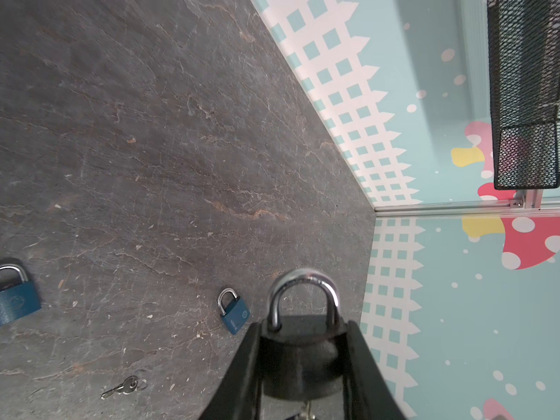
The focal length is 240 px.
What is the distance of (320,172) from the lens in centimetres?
57.5

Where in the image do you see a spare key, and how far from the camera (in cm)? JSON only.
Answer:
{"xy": [122, 387], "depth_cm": 26.6}

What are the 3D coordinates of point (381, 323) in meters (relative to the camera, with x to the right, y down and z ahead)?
(0.318, 0.328, 0.715)

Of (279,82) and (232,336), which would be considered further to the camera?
(279,82)

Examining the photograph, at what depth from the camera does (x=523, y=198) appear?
1.919 feet

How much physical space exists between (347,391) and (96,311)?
10.77 inches

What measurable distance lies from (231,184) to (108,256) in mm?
174

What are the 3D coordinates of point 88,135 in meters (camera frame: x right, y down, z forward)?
(-0.191, -0.070, 0.251)

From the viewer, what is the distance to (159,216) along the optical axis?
297 mm

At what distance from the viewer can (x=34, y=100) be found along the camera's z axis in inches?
8.86

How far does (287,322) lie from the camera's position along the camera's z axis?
91mm

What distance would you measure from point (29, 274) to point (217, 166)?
21.6 centimetres

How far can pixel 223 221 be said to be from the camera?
0.36 meters

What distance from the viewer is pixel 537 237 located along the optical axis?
0.58 m

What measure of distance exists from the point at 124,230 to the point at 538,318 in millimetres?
839

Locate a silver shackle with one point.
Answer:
[302,287]

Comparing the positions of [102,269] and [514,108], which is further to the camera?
[514,108]

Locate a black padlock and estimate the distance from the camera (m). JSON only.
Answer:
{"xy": [300, 350], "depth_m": 0.078}

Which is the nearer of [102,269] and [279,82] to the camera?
[102,269]

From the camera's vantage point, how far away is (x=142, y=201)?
28.5 cm
